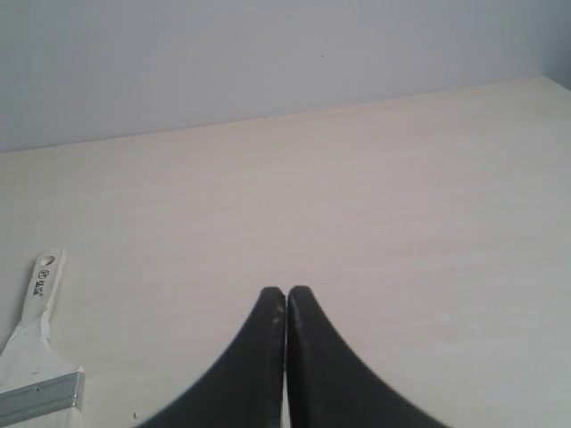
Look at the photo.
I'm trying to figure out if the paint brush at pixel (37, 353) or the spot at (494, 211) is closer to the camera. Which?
The paint brush at pixel (37, 353).

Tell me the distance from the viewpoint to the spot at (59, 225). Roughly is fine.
About 50 cm.

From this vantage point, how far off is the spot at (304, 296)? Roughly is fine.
About 11 cm.

